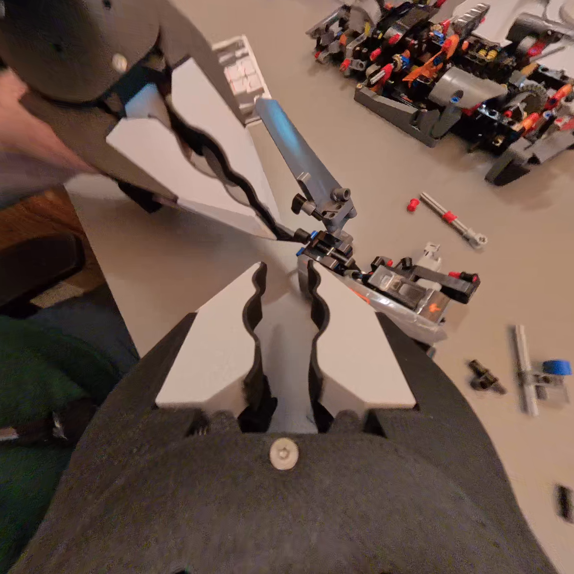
**Give me the range from the camera to point (x=352, y=159).**
23.2 cm

**Judging from the image, how far is the sub-assembly at (x=397, y=282) from point (x=568, y=442)?**
13.5 cm

**What distance separates the sub-assembly at (x=397, y=282) from the camera?**
15.4 cm

**Need depth of the long grey panel at (x=302, y=155) from the camera.**
15.1 cm

**Find which of the large part-built Lego model at (x=465, y=77) and point (x=467, y=154) lies farther from the camera.**
Point (x=467, y=154)

